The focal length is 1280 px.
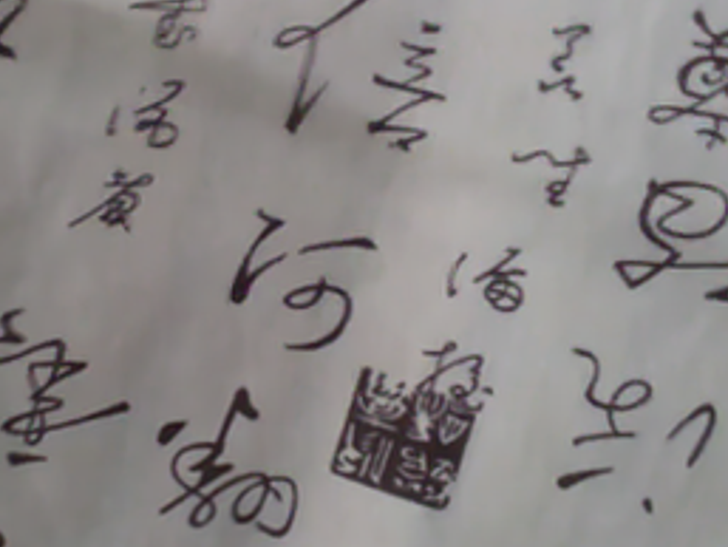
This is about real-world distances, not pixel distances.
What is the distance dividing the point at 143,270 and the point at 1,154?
4.7 centimetres

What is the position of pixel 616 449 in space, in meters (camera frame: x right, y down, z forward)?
(0.064, 0.045, 0.337)

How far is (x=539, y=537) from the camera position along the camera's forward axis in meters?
0.333

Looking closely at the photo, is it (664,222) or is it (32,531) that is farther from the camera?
(664,222)

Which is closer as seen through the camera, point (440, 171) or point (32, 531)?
point (32, 531)

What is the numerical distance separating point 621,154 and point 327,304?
0.279 feet

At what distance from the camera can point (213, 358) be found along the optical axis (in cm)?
32.4

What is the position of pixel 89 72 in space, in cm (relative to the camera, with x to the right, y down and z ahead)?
(-7.0, -5.2, 32.4)

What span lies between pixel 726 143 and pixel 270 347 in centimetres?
12.8

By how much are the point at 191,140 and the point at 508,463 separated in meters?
0.116

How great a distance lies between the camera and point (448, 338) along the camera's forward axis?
333 mm

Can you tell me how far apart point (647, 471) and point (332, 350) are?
8.6 cm

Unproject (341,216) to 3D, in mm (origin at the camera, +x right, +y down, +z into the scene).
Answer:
(-6, -15, 331)

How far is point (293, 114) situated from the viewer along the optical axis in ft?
1.083

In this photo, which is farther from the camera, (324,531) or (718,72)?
(718,72)

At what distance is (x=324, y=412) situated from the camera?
1.072ft

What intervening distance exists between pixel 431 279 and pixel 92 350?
0.292 ft

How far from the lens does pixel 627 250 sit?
340 millimetres

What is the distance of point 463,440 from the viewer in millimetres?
332

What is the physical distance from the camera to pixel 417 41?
0.336 metres

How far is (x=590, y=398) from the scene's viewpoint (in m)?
0.337
